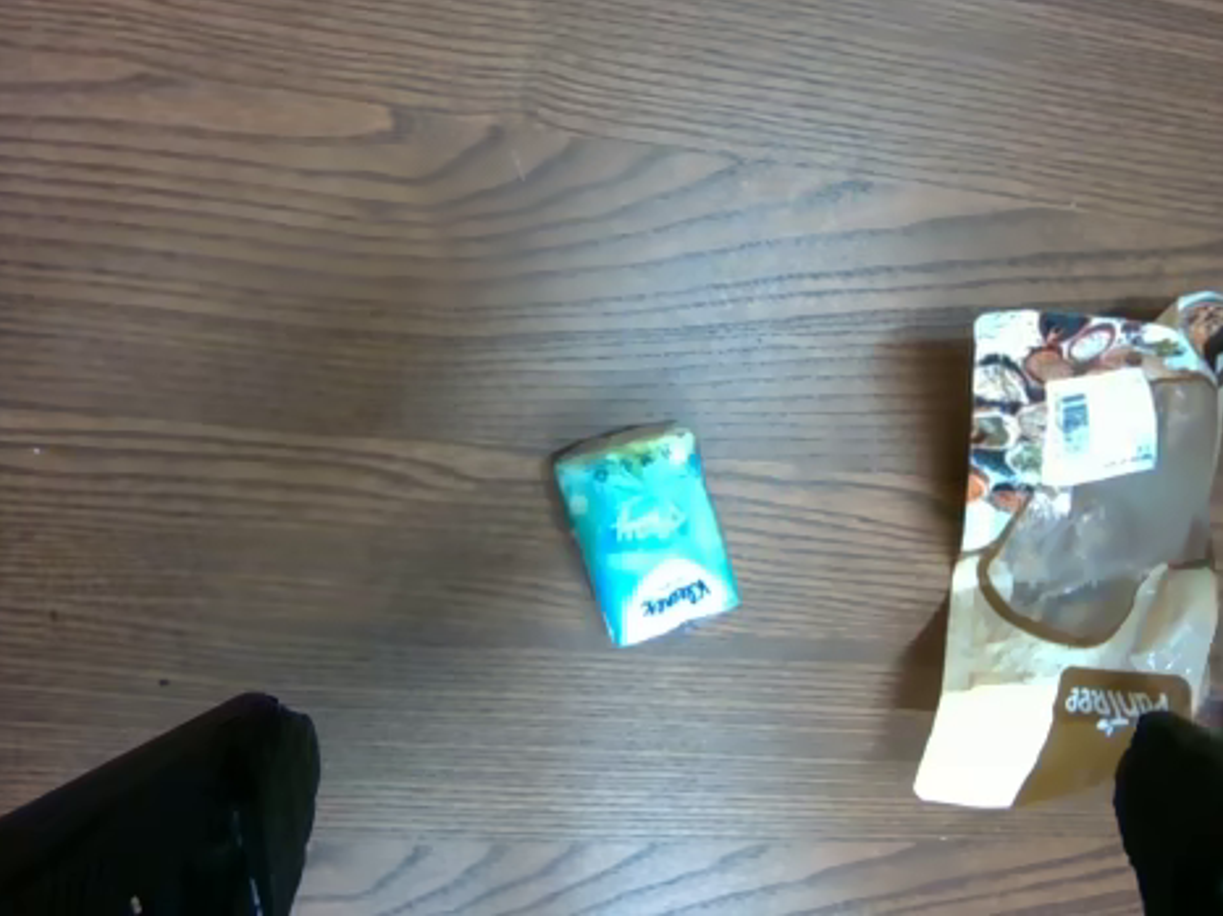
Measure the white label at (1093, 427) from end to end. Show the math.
True span ≈ 4.4 cm
Endpoints: (1046, 435), (1155, 418)
Span in pixels = sqrt((1155 - 1046)^2 + (435 - 418)^2) = 110 px
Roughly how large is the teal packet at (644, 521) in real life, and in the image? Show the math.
True span ≈ 7.5 cm
Endpoints: (618, 434), (676, 624)
Span in pixels = sqrt((676 - 618)^2 + (624 - 434)^2) = 199 px
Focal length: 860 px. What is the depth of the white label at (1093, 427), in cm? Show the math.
Distance = focal length * true span / span in pixels = 860 * 4.4 / 110 = 34.4 cm
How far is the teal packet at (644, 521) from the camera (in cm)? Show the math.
Distance = focal length * true span / span in pixels = 860 * 7.5 / 199 = 32.4 cm
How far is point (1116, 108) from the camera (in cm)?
36.1
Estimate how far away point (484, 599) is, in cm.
33.4
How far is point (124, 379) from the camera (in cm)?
30.4
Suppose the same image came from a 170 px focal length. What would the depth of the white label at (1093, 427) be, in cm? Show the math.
Distance = focal length * true span / span in pixels = 170 * 4.4 / 110 = 6.8 cm
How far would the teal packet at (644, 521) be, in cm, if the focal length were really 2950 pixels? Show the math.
Distance = focal length * true span / span in pixels = 2950 * 7.5 / 199 = 111.2 cm
